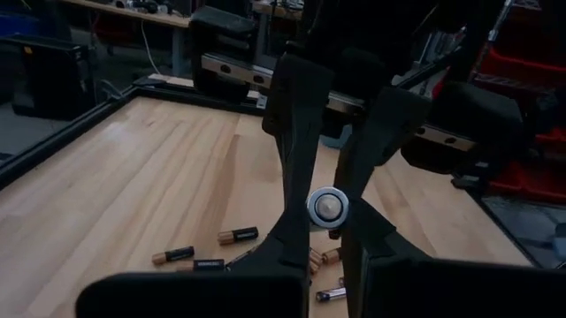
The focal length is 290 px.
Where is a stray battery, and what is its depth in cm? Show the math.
Location: (244, 234)
Edge pixels: (217, 239), (257, 232)
Size in the image = sqrt((257 - 217)**2 + (239 - 232)**2) = 41 px
True size ~ 4.8 cm
Depth = focal length * true size / size in the image = 290 * 4.8 / 41 = 34.0 cm
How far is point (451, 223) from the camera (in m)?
0.461
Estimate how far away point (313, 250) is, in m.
0.343
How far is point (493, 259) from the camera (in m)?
0.406
